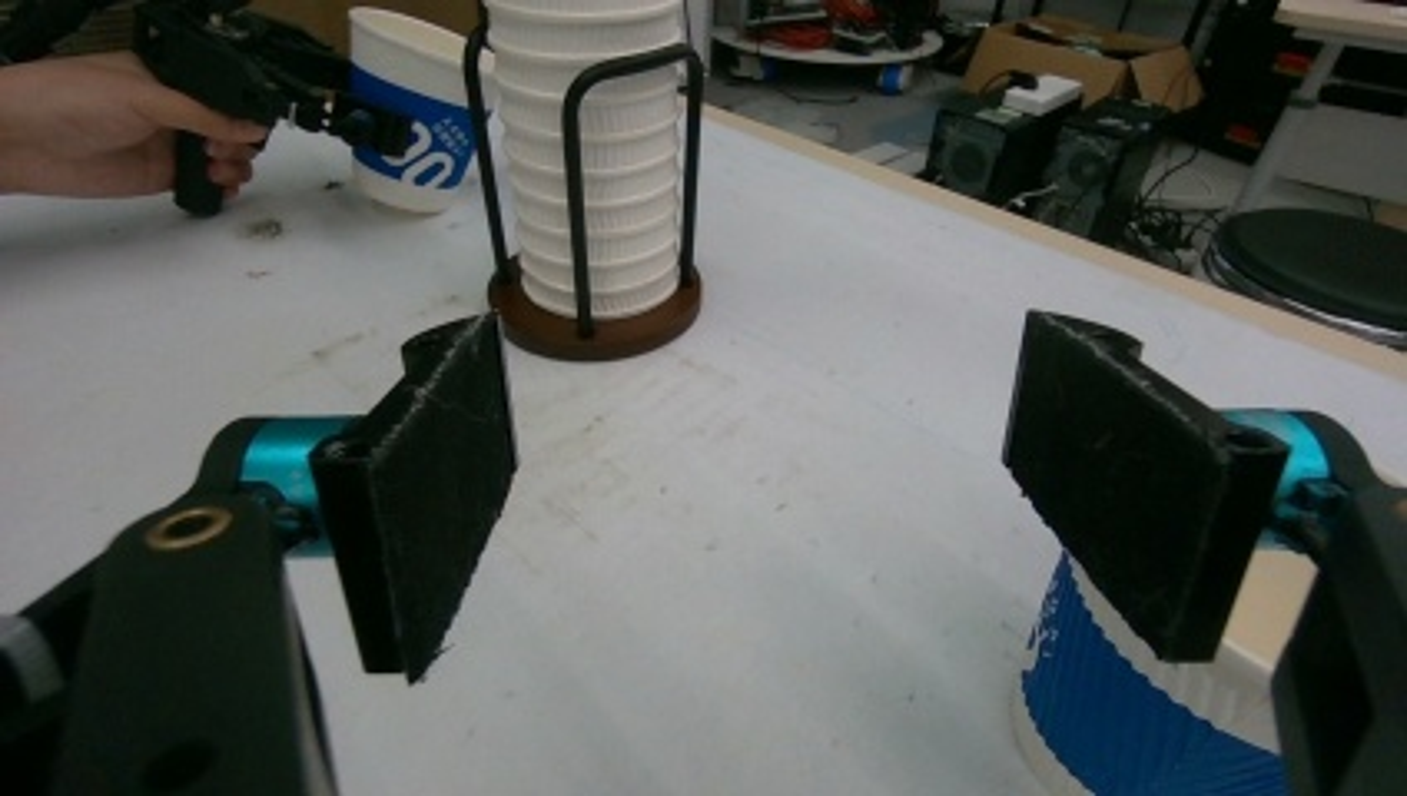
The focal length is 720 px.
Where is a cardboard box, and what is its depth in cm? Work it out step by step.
Location: (1126, 64)
Endpoints: (977, 50), (1194, 75)
Span in the image = sqrt((1194 - 977)^2 + (75 - 50)^2) = 218 px
Actual span ≈ 66.1 cm
Depth = focal length * actual span / span in the image = 720 * 66.1 / 218 = 218.3 cm
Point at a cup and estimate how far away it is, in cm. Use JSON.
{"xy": [406, 54], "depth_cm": 38.3}
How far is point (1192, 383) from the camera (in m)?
0.34
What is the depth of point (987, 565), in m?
0.25
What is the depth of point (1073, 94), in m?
1.58
